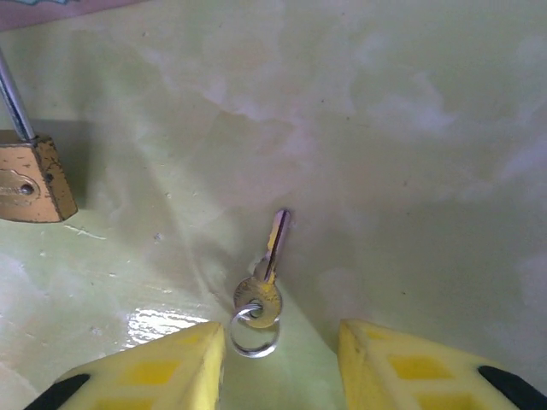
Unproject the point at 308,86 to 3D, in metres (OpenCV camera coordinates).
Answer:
(0.010, -0.034, 0.096)

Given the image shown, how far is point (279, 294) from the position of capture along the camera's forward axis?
97mm

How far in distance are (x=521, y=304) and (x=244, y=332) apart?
75mm

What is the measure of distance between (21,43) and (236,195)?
0.316 ft

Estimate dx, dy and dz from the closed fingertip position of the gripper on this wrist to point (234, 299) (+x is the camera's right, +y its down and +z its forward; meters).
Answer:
(-0.014, -0.009, 0.006)

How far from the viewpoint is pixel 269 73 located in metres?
0.098

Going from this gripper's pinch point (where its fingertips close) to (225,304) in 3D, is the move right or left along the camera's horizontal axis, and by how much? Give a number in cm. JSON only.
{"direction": "left", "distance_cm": 1.7}

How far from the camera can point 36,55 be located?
0.115 m

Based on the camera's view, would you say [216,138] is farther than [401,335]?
Yes

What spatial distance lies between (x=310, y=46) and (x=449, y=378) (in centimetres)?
8.9

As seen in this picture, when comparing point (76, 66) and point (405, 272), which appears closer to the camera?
point (405, 272)

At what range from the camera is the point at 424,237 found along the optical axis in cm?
8.9

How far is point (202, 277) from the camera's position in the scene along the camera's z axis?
10.2cm

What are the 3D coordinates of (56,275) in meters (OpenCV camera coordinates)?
(-0.075, 0.024, 0.112)

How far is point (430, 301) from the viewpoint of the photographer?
0.089m

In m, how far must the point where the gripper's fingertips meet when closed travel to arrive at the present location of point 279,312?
0.007

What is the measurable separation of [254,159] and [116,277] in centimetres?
5.9

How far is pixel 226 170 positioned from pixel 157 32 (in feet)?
0.166

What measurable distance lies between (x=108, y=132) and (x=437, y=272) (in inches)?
4.29

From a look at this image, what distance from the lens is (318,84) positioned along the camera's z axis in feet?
0.314

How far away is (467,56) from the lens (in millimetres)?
88

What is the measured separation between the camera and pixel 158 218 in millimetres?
105

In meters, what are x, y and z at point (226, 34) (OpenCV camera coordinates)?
(-0.015, -0.052, 0.101)

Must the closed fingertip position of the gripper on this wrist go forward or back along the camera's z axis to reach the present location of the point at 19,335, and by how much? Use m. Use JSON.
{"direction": "forward", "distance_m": 0.022}
